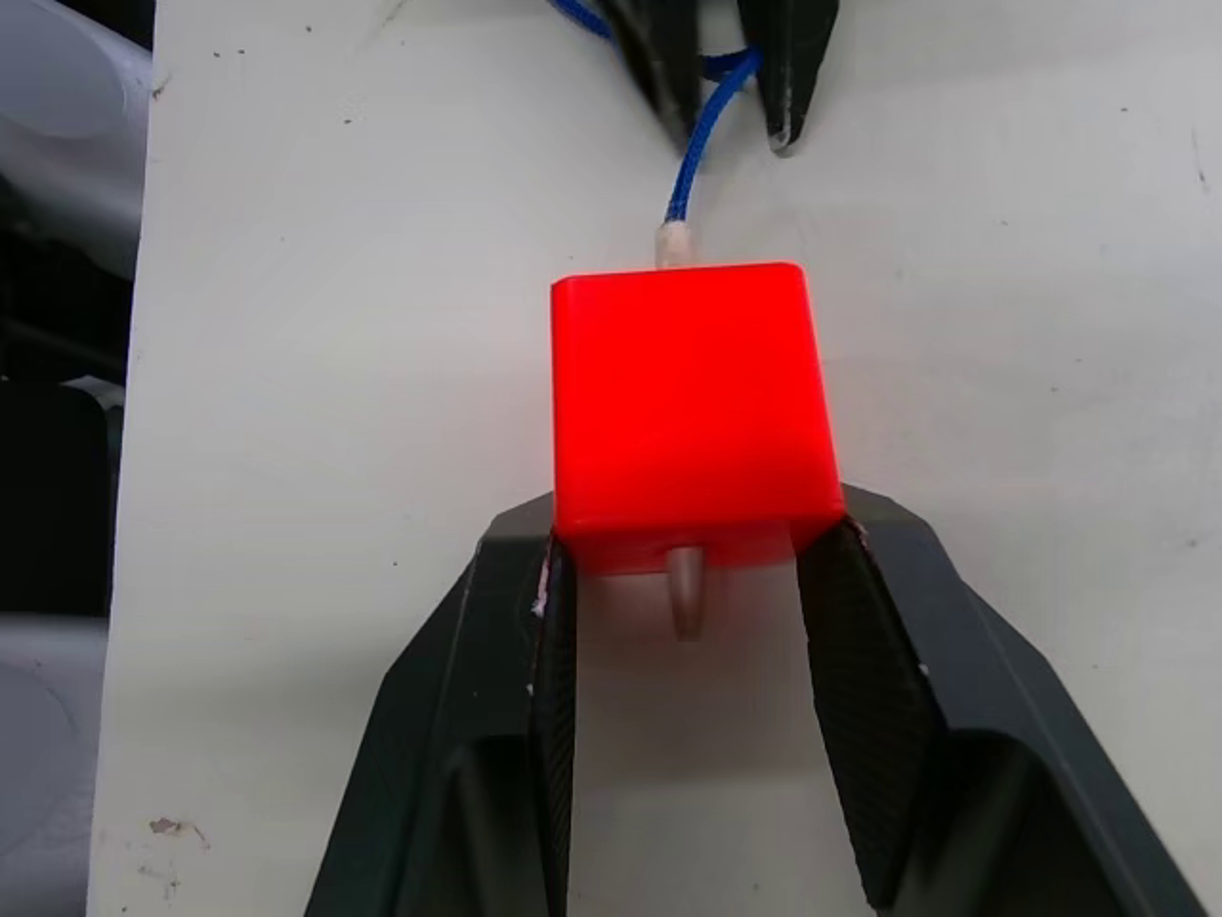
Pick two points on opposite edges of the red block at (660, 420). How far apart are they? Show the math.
True size ≈ 2.8 cm
Endpoints: (555, 428), (827, 409)
Apparent size = √((827 - 555)² + (428 - 409)²) = 273 px
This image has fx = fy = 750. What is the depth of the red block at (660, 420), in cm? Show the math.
Depth = focal length × true size / apparent size = 750 × 2.8 / 273 = 7.7 cm
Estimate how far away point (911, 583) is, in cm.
6.8
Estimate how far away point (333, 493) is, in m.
0.10
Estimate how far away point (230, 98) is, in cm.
12.1
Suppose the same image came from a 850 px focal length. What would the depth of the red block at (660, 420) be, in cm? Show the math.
Depth = focal length × true size / apparent size = 850 × 2.8 / 273 = 8.7 cm
